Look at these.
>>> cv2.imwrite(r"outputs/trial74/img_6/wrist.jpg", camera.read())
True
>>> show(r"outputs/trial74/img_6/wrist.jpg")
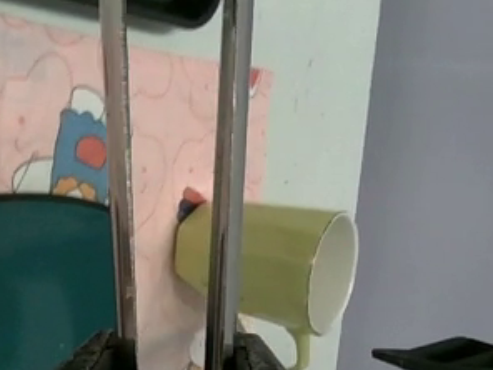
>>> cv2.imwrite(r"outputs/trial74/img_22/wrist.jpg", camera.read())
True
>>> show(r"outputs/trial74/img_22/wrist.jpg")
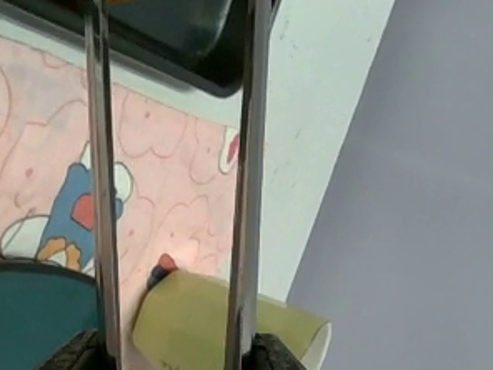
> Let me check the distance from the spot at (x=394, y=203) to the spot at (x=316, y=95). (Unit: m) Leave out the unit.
0.233
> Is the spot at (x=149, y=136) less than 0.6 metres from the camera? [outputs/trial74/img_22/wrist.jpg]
Yep
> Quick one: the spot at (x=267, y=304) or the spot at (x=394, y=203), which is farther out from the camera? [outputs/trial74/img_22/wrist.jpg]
spot at (x=394, y=203)
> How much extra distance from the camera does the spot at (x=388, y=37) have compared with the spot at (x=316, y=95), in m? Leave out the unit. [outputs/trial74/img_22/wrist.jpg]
0.196
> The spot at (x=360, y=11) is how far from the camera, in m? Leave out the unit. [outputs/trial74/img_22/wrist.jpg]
0.627
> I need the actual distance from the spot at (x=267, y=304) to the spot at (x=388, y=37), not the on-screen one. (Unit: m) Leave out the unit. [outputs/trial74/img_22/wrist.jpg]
0.485
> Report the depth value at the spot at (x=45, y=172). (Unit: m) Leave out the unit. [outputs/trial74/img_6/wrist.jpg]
0.347
